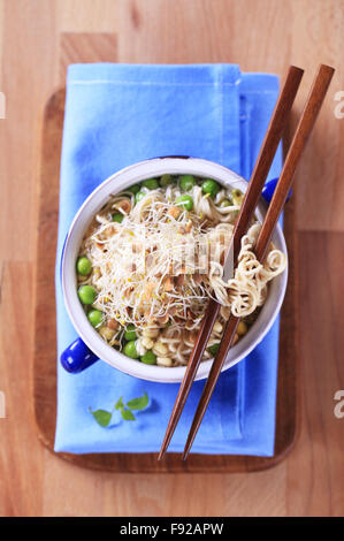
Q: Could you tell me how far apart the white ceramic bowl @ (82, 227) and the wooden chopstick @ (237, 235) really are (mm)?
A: The distance is about 92 millimetres.
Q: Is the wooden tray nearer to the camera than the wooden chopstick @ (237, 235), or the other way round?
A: Looks like the wooden chopstick.
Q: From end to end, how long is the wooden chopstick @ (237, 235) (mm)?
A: My estimate is 214 millimetres.
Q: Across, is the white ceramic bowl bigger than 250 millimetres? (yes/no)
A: No
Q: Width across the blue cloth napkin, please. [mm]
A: The blue cloth napkin: about 147 millimetres.
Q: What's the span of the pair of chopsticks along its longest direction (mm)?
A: It's 223 millimetres long.
